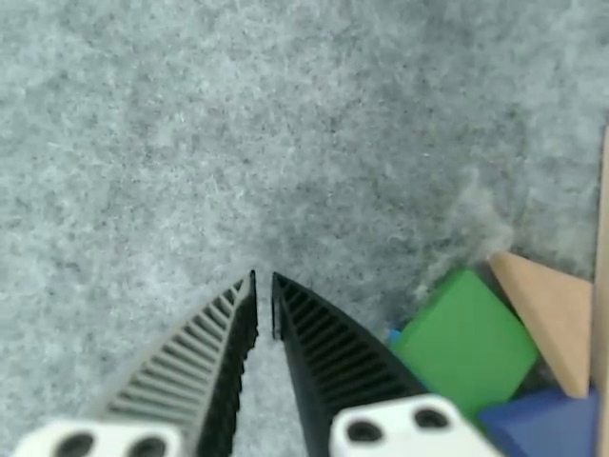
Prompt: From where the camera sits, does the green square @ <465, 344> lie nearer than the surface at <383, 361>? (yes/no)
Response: no

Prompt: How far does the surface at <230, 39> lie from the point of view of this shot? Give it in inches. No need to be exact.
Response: 5 inches

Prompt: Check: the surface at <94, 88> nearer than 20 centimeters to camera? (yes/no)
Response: yes

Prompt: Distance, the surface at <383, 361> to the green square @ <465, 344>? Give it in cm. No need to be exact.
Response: 4 centimeters

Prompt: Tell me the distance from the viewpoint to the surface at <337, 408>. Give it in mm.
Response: 81 millimeters

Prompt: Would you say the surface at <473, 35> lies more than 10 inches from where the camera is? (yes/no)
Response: no

